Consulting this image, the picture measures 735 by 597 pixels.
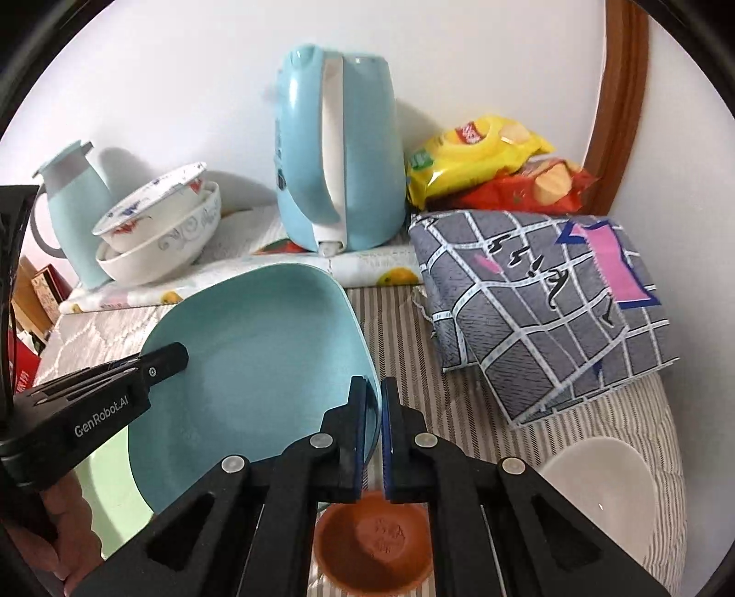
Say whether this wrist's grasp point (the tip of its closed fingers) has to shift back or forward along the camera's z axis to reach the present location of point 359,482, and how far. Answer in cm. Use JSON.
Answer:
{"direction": "back", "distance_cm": 6.3}

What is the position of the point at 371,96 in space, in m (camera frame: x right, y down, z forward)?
(-0.001, -0.188, 0.193)

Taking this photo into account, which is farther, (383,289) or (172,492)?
(383,289)

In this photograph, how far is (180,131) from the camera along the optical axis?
278mm

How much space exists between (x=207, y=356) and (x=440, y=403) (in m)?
0.17

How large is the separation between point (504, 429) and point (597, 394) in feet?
0.35

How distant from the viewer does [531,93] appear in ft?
0.89

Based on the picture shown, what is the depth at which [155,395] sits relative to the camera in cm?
13.0

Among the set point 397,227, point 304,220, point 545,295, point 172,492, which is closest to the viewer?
point 172,492

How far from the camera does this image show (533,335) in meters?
0.16

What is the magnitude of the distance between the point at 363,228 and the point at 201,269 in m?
0.19

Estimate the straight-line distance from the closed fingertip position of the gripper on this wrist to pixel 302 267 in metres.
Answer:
0.08

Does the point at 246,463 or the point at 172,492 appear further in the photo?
the point at 172,492

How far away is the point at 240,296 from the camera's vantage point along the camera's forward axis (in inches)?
6.65

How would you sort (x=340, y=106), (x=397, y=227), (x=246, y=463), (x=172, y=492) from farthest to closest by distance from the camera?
(x=397, y=227) > (x=340, y=106) > (x=172, y=492) > (x=246, y=463)

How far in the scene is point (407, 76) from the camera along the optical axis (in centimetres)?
26.8

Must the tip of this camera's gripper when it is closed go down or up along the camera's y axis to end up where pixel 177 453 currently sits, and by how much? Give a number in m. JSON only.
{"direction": "down", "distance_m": 0.046}

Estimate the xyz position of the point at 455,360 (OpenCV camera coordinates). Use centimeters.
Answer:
(6.2, 3.6, 20.7)

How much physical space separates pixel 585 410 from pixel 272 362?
249mm

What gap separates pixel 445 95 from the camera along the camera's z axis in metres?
0.29

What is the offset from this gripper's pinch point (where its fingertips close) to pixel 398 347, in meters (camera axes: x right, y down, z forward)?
(0.020, -0.008, 0.104)

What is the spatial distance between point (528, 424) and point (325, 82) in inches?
12.07

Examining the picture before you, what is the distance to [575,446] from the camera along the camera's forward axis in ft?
0.38

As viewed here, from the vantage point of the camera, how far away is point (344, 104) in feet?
0.60

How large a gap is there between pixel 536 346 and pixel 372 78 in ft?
0.81

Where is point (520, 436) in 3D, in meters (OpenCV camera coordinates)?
(0.111, 0.093, 0.179)
